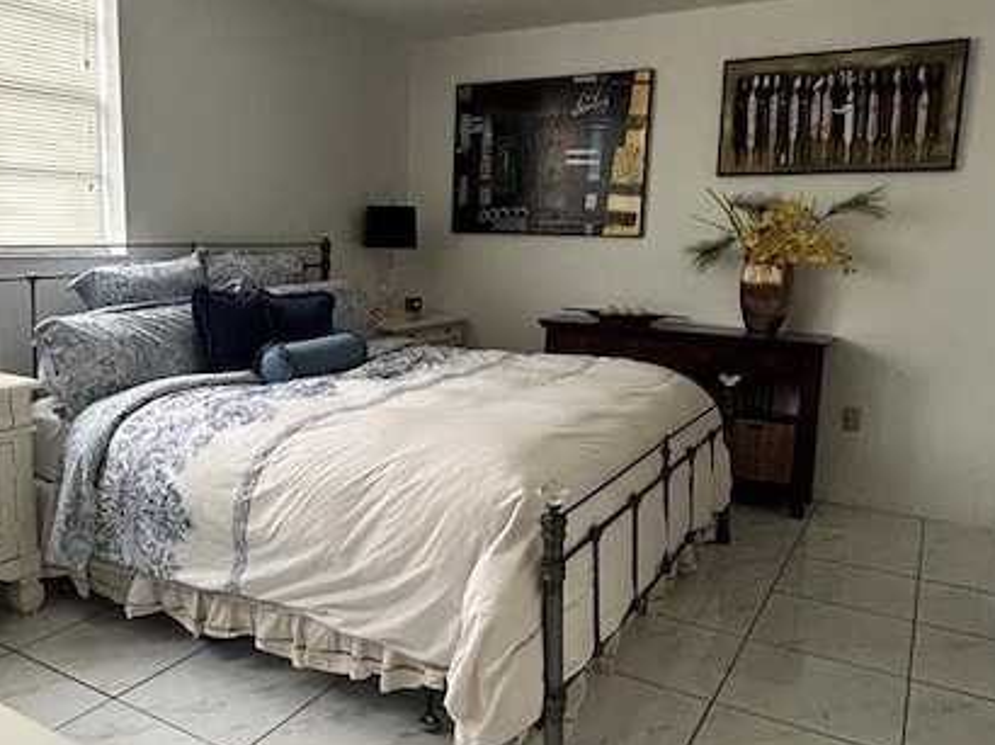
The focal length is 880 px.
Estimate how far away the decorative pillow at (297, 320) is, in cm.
362.1
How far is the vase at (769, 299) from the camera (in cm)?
428.9
